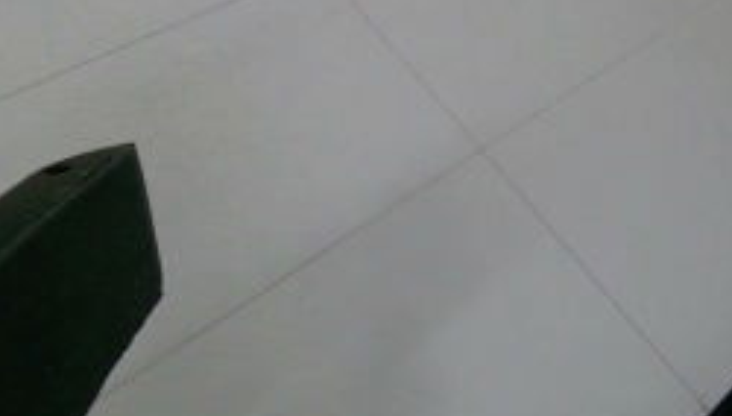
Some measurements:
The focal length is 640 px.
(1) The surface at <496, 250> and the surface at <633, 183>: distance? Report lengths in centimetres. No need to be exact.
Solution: about 6 cm
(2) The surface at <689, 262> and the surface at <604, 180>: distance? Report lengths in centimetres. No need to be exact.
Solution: about 4 cm
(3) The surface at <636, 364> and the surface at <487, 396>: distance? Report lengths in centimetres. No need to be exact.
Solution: about 5 cm
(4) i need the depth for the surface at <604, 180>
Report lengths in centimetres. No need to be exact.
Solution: about 21 cm
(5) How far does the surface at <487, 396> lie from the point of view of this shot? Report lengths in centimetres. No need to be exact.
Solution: about 18 cm
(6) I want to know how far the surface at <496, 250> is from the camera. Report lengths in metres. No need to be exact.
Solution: about 0.20 m
